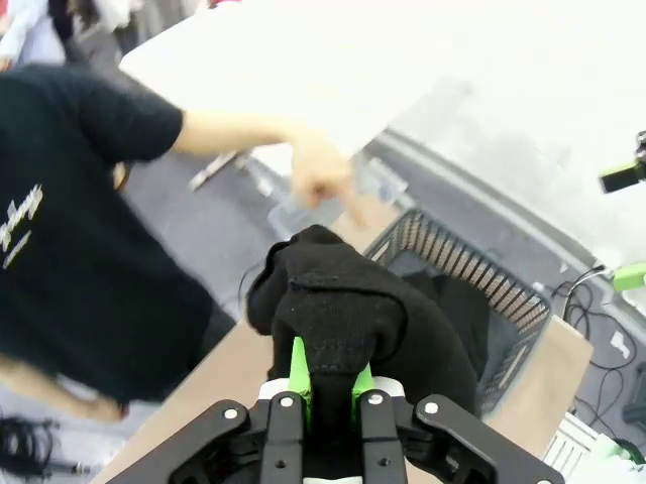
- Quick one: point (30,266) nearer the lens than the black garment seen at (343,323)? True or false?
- False
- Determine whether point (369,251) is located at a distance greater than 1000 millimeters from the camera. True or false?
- False
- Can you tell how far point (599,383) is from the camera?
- 1251 millimeters
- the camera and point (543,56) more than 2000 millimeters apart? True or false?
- False
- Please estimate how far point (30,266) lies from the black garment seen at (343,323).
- 455 millimeters
